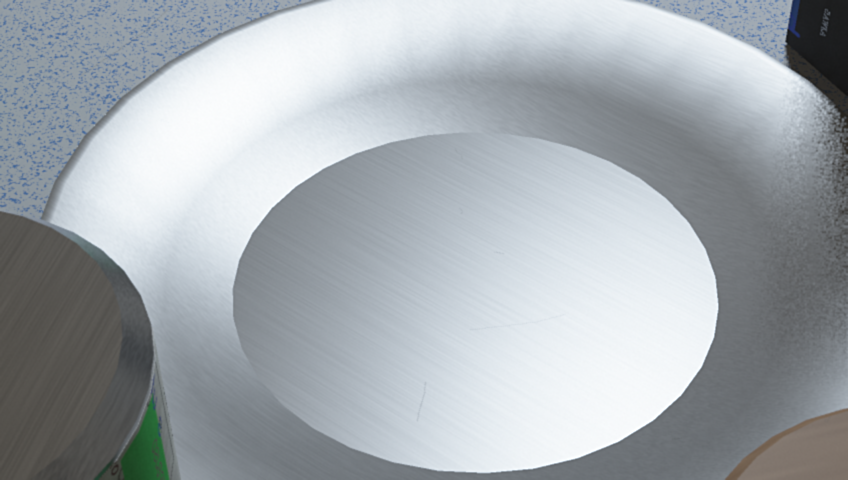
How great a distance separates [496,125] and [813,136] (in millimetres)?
86

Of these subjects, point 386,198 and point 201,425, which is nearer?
point 201,425

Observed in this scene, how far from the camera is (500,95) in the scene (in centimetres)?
43.1

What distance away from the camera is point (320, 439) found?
13.57 inches

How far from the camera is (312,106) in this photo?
0.425 meters

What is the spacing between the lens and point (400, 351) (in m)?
0.365

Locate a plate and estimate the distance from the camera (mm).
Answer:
(476, 242), 393 mm

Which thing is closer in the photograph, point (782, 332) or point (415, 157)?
point (782, 332)

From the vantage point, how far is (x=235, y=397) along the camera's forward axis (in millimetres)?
351

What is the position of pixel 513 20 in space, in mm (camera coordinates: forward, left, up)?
(439, -25, 62)

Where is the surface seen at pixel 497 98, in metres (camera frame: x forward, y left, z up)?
(0.431, -0.020, 0.039)

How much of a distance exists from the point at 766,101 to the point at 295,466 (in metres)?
0.164

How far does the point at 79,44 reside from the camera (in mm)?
466

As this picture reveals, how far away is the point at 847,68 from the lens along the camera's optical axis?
437 millimetres

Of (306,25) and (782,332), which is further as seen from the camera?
(306,25)

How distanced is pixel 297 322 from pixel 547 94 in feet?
0.346

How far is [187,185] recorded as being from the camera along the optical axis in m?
0.399
